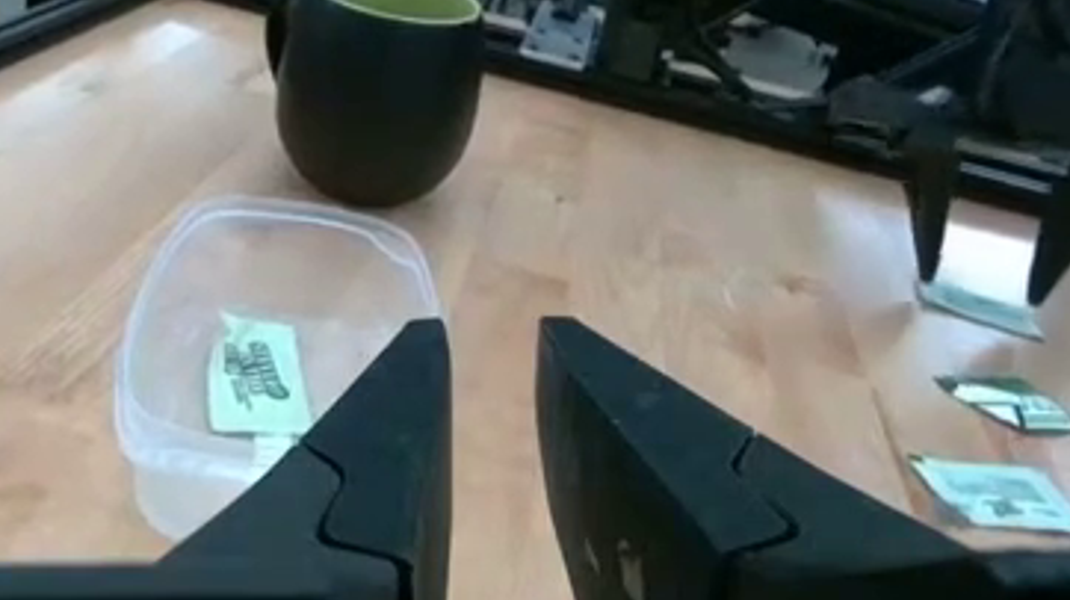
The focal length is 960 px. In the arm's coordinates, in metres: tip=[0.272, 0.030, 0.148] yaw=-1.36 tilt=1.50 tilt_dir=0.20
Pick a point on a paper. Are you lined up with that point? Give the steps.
Paper: pixel (255, 376)
Spot straight below the gripper: below the picture
Gap right in the picture ≈ -0.033 m
Gap up in the picture ≈ 0.199 m
Picture right, in the arm's axes = (cos(yaw), sin(yaw)) = (cos(-1.36), sin(-1.36)) = (0.209, -0.978)
Picture up, in the arm's axes = (-sin(yaw), cos(yaw)) = (0.978, 0.209)
Move = gap right × picture right + gap up × picture up = -0.033 × (0.209, -0.978) + 0.199 × (0.978, 0.209) = (0.188, 0.074) m
New position = tip + move = (0.272, 0.030) + (0.188, 0.074) = (0.460, 0.104) m
Distance to move = √(0.188² + 0.074²) = 0.202 m
Lined up (within 0.02 m)? 0.202 ≥ 0.02, so no
